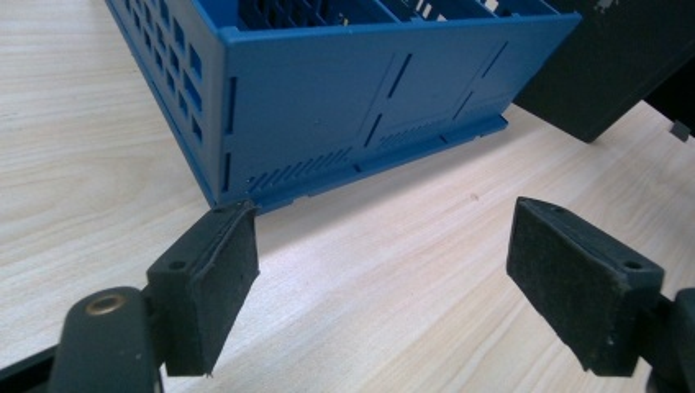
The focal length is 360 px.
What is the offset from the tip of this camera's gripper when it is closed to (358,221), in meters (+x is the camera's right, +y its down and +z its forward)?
(-0.004, 0.007, 0.085)

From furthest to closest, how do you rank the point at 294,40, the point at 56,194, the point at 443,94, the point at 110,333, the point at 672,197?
the point at 672,197 > the point at 443,94 > the point at 56,194 > the point at 294,40 > the point at 110,333

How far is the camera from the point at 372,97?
0.549 ft

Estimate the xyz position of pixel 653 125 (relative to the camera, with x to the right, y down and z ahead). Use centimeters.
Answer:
(36.2, -8.5, 41.9)

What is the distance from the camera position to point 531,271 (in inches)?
3.58

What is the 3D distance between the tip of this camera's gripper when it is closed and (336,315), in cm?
7.0

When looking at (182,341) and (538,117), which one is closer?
(182,341)

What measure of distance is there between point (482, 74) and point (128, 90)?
209 millimetres

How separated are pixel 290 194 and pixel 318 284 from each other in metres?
0.05

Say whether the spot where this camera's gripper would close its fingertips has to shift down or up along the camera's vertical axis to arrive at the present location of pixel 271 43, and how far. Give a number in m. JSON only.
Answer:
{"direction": "up", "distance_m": 0.055}

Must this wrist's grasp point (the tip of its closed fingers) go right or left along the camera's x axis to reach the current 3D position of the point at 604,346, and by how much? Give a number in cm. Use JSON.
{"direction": "right", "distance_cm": 4.0}

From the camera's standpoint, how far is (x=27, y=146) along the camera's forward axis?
0.16 m

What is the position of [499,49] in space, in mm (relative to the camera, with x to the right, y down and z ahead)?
(87, -85, 204)

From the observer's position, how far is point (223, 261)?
75mm

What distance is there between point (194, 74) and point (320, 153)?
67 millimetres

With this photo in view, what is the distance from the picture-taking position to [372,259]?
0.614 feet

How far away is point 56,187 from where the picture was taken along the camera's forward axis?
15.7 centimetres

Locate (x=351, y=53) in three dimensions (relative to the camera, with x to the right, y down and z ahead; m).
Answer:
(0.001, -0.054, 0.135)

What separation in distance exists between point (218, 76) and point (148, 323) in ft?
0.27

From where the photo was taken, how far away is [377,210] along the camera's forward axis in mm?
208

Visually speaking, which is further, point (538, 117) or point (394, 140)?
point (538, 117)

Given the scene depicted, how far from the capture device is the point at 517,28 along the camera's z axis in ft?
0.64

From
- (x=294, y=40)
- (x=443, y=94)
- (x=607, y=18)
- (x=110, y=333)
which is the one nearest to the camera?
(x=110, y=333)

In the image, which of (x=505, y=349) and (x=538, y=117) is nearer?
(x=505, y=349)

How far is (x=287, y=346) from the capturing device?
14.9 centimetres

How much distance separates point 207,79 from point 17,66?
0.14m

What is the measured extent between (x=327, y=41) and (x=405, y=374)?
0.14 metres
